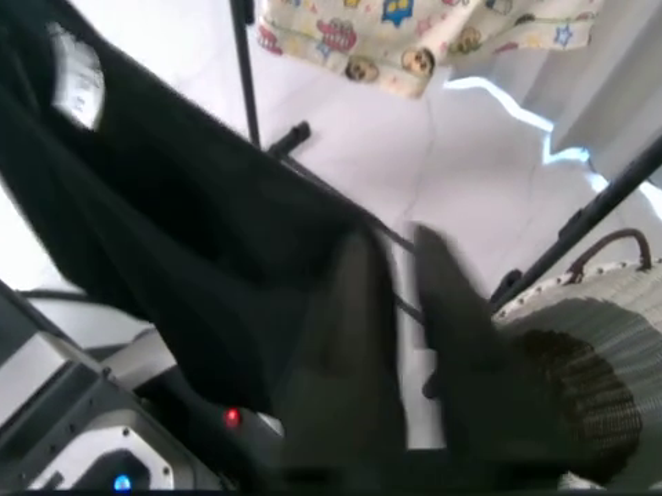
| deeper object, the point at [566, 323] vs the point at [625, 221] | the point at [625, 221] |
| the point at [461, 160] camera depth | 50.4 inches |
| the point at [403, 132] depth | 51.9 inches |
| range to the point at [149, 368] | 29.7 inches |
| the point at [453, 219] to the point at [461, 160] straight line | 8.3 inches |
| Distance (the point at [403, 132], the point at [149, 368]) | 36.9 inches |
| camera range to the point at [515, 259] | 44.5 inches |
